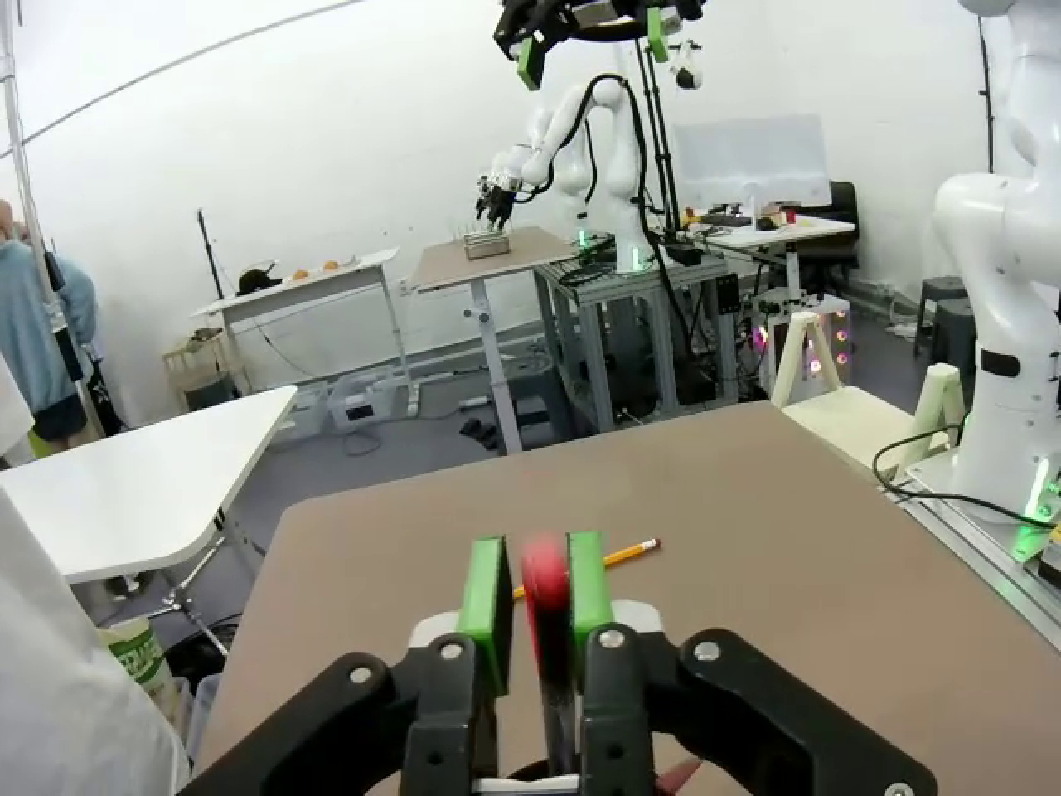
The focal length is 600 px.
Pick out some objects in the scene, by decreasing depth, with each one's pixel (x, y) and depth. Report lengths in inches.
white plastic box: [307, 417], 139.0 in
white plastic box: [357, 400], 137.4 in
white table: [362, 272], 125.3 in
black cap: [254, 279], 123.8 in
black office chair: [819, 259], 113.5 in
black stool: [935, 289], 100.2 in
black stool: [534, 375], 95.0 in
white table: [441, 266], 93.6 in
white table: [804, 228], 86.1 in
black stool: [954, 339], 85.3 in
green and white bag: [135, 644], 52.0 in
beige plastic stand: [856, 423], 39.7 in
white table: [153, 496], 30.0 in
yellow pencil: [644, 548], 19.3 in

